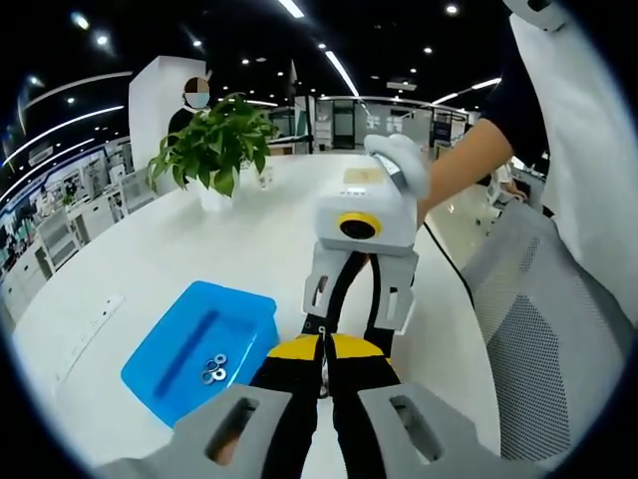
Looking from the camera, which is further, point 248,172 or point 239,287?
point 248,172

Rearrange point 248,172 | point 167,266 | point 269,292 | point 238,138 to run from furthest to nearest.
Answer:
point 248,172
point 238,138
point 167,266
point 269,292

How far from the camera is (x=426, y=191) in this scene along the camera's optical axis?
128mm

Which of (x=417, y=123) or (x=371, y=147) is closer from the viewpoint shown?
(x=371, y=147)

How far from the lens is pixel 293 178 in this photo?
89.3 cm

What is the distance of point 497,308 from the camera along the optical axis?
220 mm

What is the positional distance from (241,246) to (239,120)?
1.119ft

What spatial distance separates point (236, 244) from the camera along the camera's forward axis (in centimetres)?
41.0

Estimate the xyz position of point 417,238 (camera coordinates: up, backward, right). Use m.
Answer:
(0.004, -0.419, 0.200)

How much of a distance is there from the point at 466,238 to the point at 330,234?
256.4cm

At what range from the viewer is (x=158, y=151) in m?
2.07

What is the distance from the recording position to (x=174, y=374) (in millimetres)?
157

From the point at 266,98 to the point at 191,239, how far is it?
5.37 m

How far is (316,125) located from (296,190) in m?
5.39

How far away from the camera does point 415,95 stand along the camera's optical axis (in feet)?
14.80

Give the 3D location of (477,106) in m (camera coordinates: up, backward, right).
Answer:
(3.948, -4.006, 4.541)

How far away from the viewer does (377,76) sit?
158.51 inches
